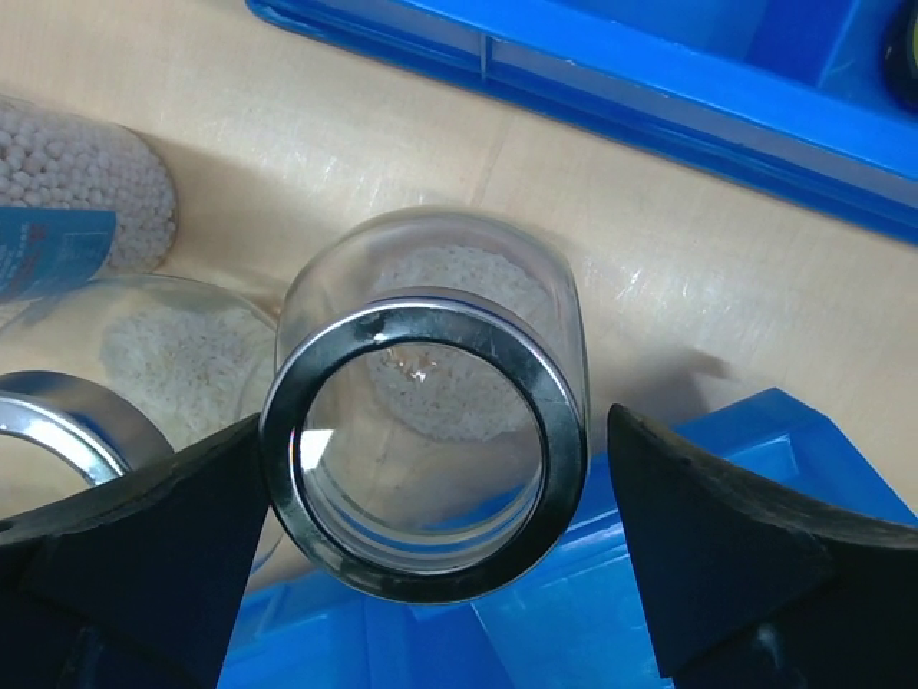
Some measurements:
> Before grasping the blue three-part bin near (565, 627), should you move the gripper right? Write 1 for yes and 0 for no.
1
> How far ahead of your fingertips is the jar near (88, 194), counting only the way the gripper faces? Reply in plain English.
The forward distance from the fingertips along the approach axis to the jar near (88, 194) is 0.056 m.
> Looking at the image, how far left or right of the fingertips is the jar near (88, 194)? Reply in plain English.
The left/right gap between the gripper fingers and the jar near (88, 194) measures 0.101 m to the left.
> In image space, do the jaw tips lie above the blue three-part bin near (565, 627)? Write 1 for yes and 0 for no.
1.
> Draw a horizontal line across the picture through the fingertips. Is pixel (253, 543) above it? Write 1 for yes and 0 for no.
0.
